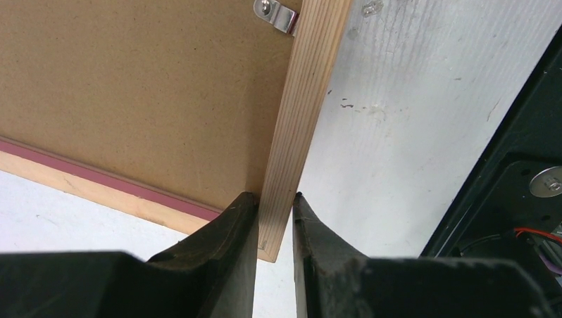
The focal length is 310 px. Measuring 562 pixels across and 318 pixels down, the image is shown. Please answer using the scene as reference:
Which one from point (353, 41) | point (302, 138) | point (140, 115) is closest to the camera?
point (302, 138)

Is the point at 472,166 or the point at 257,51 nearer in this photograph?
the point at 257,51

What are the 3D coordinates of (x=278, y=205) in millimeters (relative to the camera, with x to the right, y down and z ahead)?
(-1, 22, 143)

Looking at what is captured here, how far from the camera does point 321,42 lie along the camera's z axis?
0.107 metres

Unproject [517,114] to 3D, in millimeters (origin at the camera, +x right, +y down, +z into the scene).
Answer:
(163, -31, 207)

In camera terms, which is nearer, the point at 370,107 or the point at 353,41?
the point at 353,41

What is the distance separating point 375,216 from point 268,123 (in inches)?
6.82

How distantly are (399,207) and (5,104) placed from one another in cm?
28.0

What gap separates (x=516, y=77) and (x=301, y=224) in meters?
0.185

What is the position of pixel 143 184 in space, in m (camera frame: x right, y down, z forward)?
(-0.074, 0.014, 0.165)

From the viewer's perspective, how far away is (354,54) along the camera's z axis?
19.4 centimetres

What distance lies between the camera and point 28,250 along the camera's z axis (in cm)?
35.5

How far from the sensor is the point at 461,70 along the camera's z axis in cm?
19.3

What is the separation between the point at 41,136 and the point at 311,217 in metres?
0.156

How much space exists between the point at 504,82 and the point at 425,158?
0.071 m

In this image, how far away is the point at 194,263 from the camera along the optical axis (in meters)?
0.068

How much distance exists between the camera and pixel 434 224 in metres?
0.273

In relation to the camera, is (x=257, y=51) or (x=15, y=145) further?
(x=15, y=145)

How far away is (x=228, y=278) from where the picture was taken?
0.084 meters

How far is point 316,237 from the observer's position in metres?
0.090

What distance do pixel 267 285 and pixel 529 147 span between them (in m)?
0.284

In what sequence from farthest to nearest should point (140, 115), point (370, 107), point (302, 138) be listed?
point (370, 107) → point (140, 115) → point (302, 138)

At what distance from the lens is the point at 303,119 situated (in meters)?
0.124
